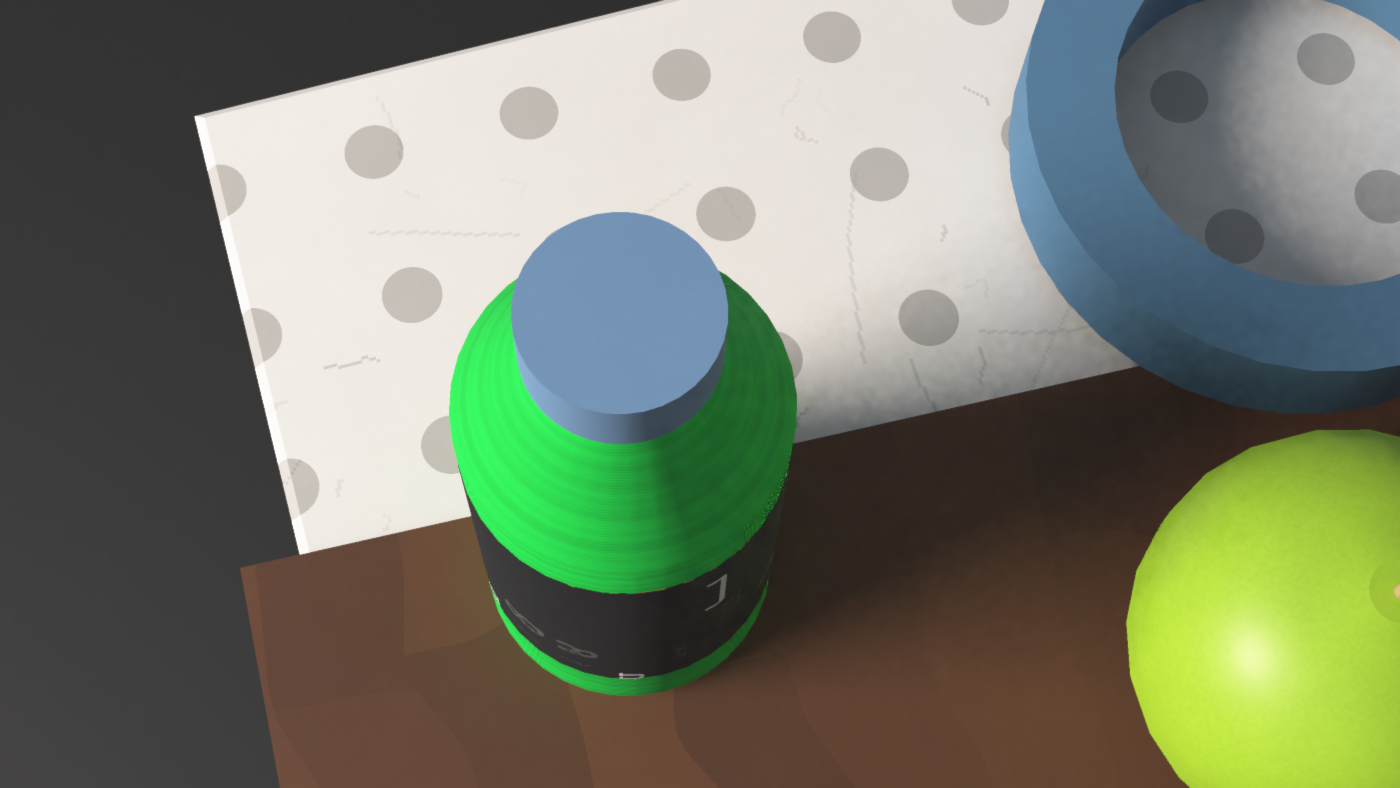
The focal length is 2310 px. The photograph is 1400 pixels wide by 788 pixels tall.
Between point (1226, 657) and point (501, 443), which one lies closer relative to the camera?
point (501, 443)

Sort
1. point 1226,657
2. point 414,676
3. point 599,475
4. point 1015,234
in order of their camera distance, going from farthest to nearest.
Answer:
1. point 1015,234
2. point 414,676
3. point 1226,657
4. point 599,475

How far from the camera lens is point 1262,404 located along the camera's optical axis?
0.447m

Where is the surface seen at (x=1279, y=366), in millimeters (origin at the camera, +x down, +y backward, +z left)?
(-5, -428, -107)

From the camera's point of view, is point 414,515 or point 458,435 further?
point 414,515

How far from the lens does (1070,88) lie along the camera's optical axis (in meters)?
0.446

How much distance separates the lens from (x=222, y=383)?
3.576 ft

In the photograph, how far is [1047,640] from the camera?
0.434m

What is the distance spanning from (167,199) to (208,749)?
271 millimetres

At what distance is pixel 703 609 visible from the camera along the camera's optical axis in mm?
381

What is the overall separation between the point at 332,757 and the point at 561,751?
0.042m

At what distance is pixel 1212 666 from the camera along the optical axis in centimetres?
37.6

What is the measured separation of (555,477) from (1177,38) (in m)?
0.206

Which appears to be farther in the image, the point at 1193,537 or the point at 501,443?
the point at 1193,537

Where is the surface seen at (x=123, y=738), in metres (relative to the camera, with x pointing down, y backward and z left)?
(0.154, -1.033, 0.258)

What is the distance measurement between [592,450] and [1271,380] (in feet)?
0.531

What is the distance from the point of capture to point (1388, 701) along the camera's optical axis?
365mm

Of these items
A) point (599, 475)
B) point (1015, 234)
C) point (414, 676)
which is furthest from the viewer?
point (1015, 234)

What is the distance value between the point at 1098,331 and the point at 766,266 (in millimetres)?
67

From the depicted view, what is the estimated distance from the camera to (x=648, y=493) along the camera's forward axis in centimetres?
33.6

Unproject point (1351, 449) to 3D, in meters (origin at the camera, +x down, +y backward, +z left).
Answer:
(0.009, -0.387, -0.109)

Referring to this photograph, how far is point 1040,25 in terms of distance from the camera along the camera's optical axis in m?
0.450

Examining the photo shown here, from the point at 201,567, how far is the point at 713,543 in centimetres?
75.1
